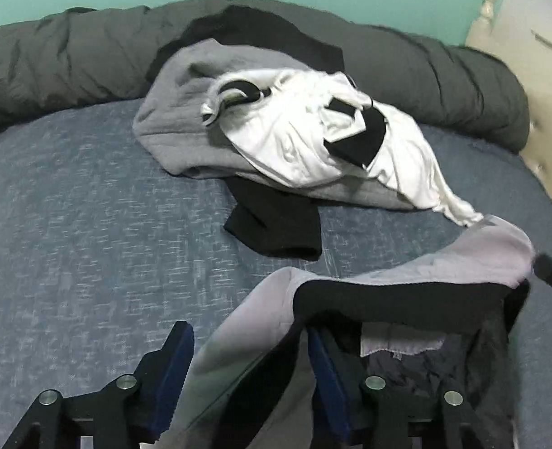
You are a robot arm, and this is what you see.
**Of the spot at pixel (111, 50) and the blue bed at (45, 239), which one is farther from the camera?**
The spot at pixel (111, 50)

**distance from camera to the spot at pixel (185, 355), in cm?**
Around 9.2 centimeters

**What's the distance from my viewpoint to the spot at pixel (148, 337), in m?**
Around 0.189 meters

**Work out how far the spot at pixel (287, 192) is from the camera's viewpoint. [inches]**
Around 11.8 inches

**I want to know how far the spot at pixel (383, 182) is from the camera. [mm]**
Around 321 millimeters

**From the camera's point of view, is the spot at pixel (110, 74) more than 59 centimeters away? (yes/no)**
No

